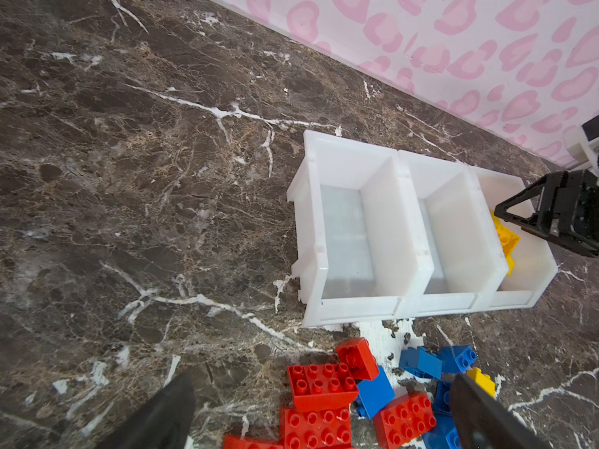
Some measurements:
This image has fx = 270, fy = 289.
The blue brick at (457, 356) has a depth from the camera of 30.2 cm.
Projected onto the approach axis, the distance from the fingertips to the blue lego at (375, 391) comes to 11.3 cm.
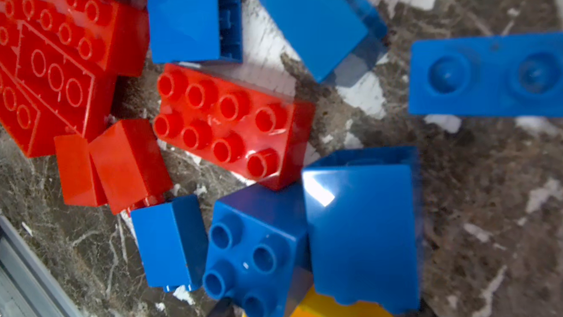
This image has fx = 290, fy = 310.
The blue brick at (193, 3) has a depth from the camera of 11.6 cm.
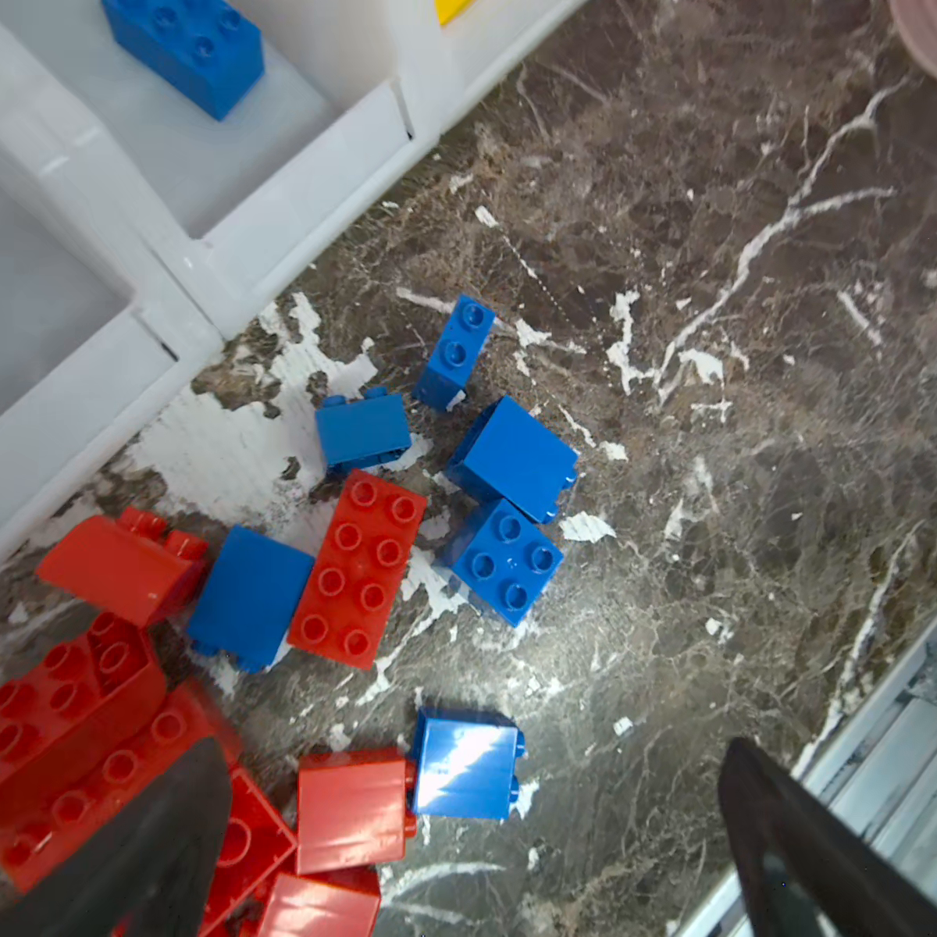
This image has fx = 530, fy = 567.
The blue brick at (257, 580) has a depth from the camera of 18.6 cm.
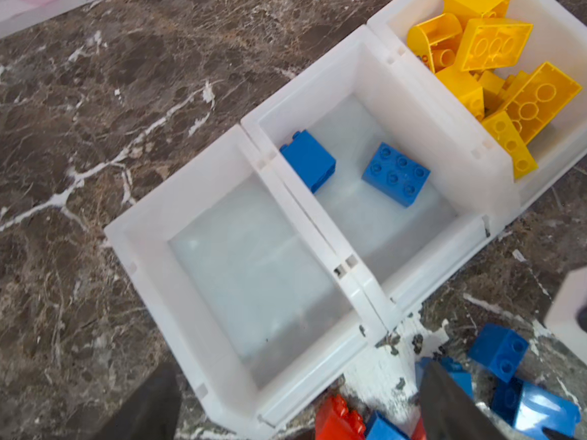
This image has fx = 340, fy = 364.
The blue lego at (394, 174) has a depth from the camera of 28.9 cm.
